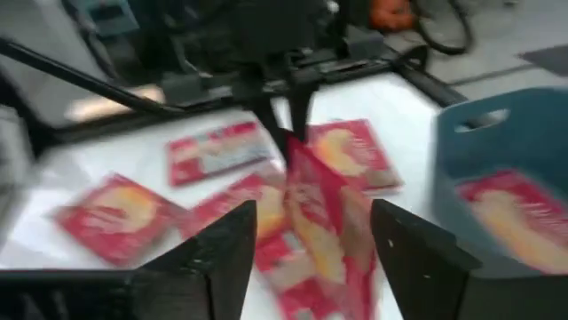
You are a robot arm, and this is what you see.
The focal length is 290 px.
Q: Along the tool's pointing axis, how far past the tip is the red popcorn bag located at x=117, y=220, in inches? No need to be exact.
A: 9in
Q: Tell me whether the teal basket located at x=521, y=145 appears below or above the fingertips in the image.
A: above
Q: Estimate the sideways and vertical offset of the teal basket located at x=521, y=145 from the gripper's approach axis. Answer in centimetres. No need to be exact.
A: right 28cm and down 5cm
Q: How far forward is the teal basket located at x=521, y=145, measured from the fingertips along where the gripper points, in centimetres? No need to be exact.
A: 25cm
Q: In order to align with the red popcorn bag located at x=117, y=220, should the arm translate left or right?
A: left
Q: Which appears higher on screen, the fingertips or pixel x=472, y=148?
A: pixel x=472, y=148
